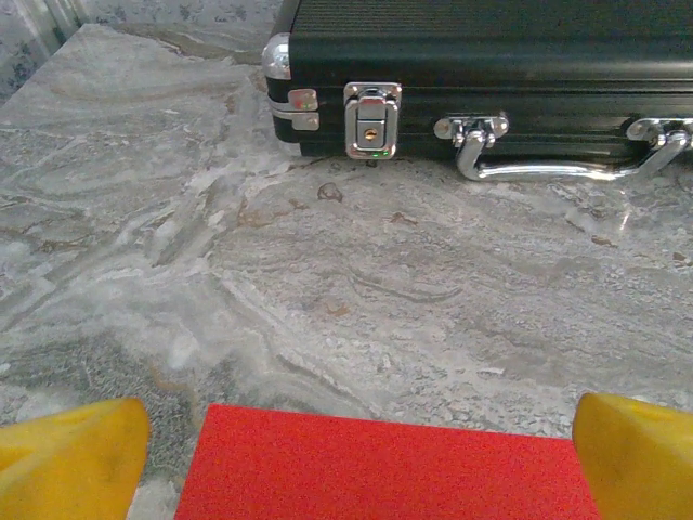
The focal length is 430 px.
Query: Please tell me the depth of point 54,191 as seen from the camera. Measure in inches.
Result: About 9.4 inches.
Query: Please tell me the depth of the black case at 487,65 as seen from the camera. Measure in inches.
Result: About 7.5 inches.
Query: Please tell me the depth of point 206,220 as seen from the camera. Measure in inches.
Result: About 8.7 inches.
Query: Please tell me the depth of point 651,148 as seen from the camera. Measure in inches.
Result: About 8.2 inches.
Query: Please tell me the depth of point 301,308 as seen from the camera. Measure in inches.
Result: About 7.3 inches.
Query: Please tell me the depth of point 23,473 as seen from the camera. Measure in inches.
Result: About 2.4 inches.
